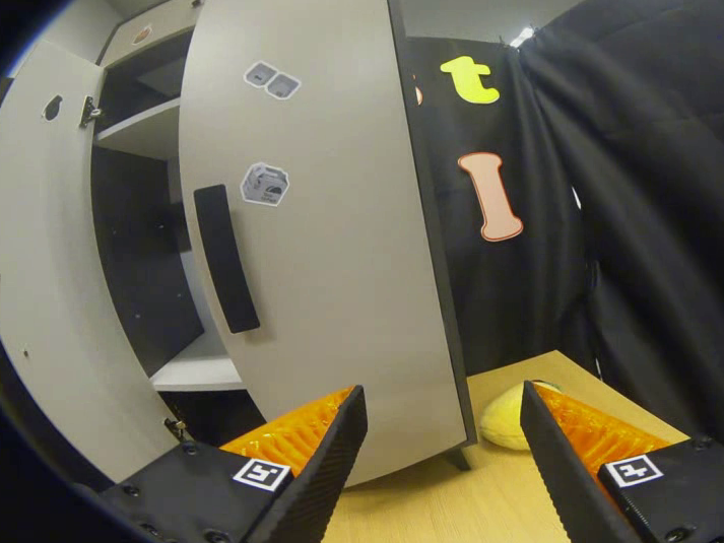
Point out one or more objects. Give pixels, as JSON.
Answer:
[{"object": "table", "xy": [450, 520]}]

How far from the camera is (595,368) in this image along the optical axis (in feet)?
3.10

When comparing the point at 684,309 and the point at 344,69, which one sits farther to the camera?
the point at 684,309

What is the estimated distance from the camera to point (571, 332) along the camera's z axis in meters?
0.95

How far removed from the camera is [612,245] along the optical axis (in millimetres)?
779

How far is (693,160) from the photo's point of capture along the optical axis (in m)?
0.42

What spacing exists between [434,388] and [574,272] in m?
0.83

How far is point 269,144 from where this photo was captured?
1.002 feet

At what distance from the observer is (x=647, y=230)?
0.63 metres

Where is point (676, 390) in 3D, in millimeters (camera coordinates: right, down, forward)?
(887, 441, 552)

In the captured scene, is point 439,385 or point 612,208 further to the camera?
point 612,208

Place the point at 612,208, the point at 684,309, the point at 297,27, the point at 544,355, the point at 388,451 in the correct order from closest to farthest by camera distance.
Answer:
1. the point at 297,27
2. the point at 388,451
3. the point at 684,309
4. the point at 612,208
5. the point at 544,355

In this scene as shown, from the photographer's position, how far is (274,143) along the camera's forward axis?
307 millimetres

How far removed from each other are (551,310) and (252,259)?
3.240 feet

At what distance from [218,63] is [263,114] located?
10.1 centimetres

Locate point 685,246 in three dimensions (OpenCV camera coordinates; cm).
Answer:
(80.1, -6.0, 50.5)

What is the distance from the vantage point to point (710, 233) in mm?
420

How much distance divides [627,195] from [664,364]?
2.030 feet
